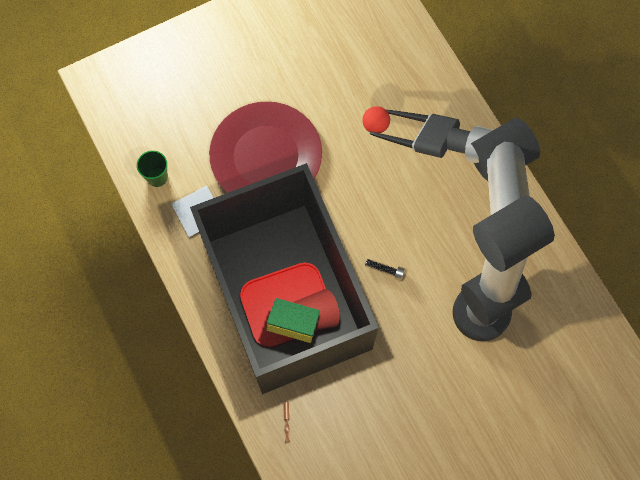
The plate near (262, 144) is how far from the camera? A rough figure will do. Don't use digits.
Two hundred twenty-three centimetres
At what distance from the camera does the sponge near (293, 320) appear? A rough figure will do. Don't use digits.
One hundred ninety-four centimetres
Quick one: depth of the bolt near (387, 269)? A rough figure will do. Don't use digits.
Two hundred twelve centimetres
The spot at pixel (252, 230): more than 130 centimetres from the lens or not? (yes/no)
Yes
